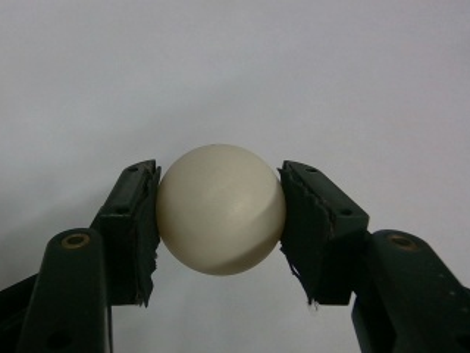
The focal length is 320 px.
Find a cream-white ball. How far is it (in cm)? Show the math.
Location: (221, 197)
Edges: (221, 144), (221, 274)
Span in pixels = 274 - 144 = 130 px
Real span ≈ 3.4 cm
Distance from the camera = focal length × real span / span in pixels = 320 × 3.4 / 130 = 8.4 cm
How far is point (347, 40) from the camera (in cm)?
25.2
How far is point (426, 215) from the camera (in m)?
0.21
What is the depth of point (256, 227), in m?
0.08
